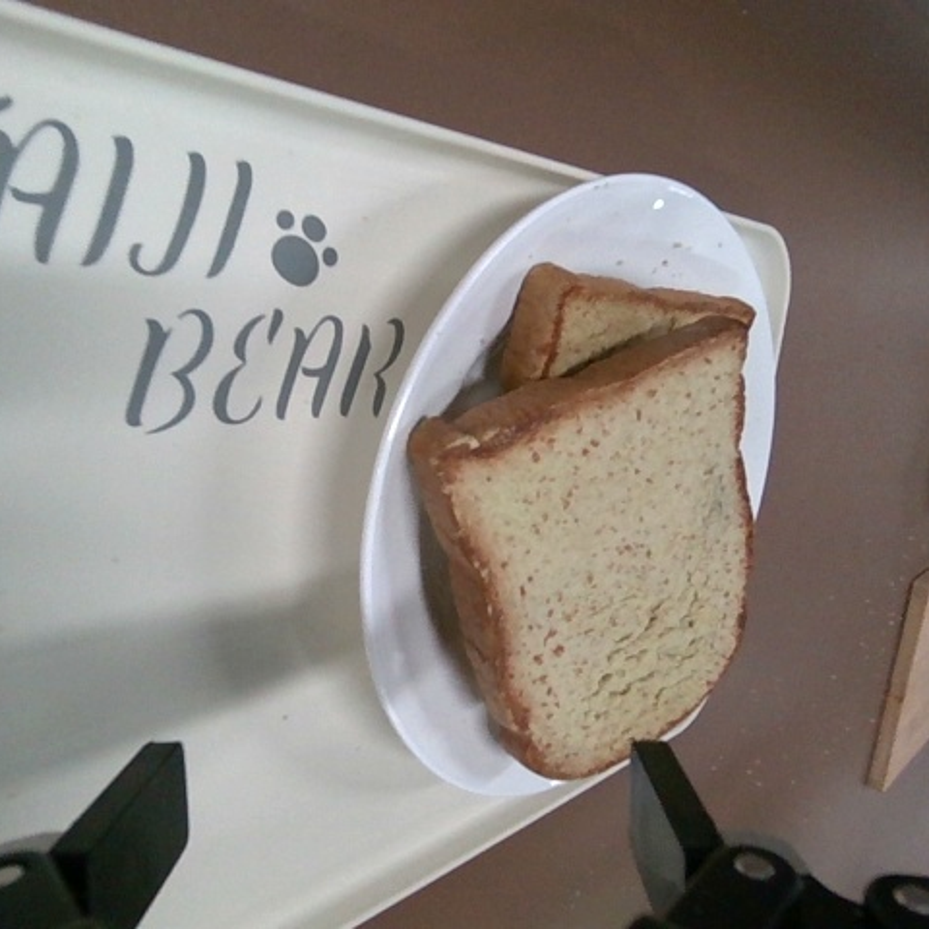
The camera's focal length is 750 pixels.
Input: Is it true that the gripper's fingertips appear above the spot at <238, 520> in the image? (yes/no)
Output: No.
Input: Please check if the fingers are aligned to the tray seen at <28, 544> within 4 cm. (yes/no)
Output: no
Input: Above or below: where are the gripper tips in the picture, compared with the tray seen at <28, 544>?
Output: In the picture, the gripper tips are below the tray seen at <28, 544>.
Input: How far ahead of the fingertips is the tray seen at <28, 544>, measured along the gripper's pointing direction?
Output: The approach depth from the fingertips to the tray seen at <28, 544> is about 1.0 cm.
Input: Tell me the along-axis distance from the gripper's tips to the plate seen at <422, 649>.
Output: The along-axis distance from the fingertips to the plate seen at <422, 649> works out to 7.3 cm.
